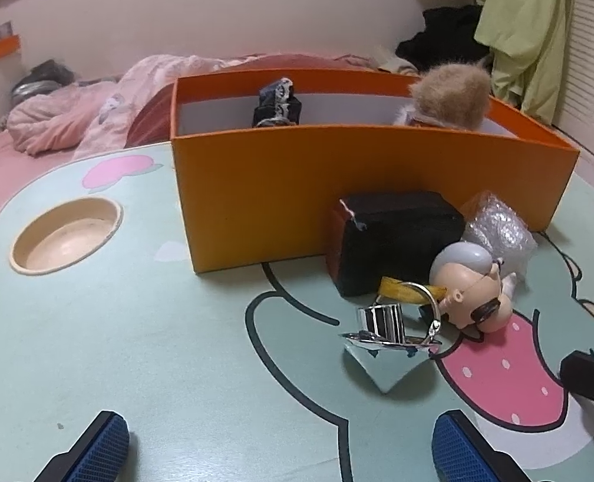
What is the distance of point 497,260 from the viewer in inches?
6.21

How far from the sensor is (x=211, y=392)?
0.122 m

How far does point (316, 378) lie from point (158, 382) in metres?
0.061

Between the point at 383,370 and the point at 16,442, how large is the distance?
0.480 ft

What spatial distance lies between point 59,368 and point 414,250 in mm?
162

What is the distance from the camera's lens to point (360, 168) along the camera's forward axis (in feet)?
0.510

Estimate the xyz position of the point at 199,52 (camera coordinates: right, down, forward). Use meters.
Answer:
(-0.333, -0.700, 1.168)

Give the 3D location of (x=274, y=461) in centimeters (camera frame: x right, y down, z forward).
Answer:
(-0.7, 7.1, 10.3)

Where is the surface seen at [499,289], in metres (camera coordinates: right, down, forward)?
(0.088, 0.017, 0.141)

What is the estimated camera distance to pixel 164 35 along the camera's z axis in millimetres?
1095

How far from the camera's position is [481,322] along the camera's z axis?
14.3 centimetres

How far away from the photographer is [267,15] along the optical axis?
112.7cm

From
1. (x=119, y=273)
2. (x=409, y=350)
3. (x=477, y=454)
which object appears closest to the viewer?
(x=477, y=454)

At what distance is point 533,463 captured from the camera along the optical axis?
3.95 inches

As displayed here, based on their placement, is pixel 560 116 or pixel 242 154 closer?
pixel 242 154

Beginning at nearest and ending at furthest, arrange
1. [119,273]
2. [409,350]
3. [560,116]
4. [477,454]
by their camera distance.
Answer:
1. [477,454]
2. [409,350]
3. [119,273]
4. [560,116]

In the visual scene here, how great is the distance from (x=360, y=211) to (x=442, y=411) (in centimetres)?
8.6

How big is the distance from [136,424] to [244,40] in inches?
52.75

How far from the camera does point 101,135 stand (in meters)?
0.604

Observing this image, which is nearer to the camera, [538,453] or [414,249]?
[538,453]

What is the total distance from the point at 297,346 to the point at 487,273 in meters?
0.086

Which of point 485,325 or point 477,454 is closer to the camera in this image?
point 477,454

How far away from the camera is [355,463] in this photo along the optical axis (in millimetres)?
104
